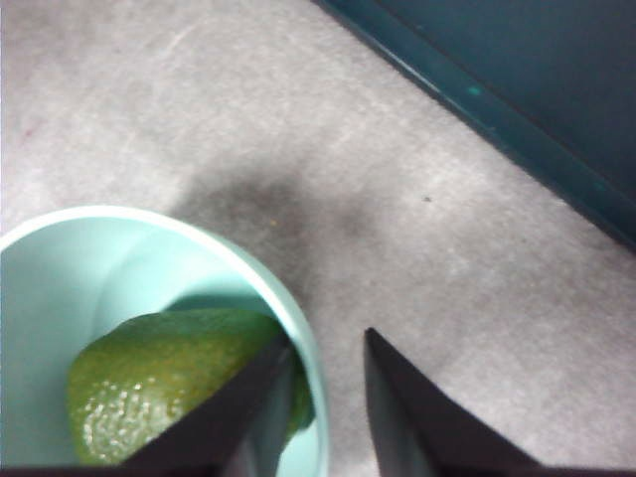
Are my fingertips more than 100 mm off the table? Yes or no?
no
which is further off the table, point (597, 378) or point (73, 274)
The one that's higher is point (73, 274).
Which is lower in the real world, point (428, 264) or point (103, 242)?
The one that's lower is point (428, 264).
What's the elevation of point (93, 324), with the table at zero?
Point (93, 324) is 18 mm above the table.
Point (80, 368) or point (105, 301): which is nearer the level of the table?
The one that's lower is point (105, 301).
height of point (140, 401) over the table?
Measured up from the table, point (140, 401) is at 56 mm.
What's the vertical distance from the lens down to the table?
The camera is 159 mm above the table.
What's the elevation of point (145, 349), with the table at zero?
Point (145, 349) is 49 mm above the table.
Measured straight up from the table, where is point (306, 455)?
Relative to the table, the height of point (306, 455) is 36 mm.
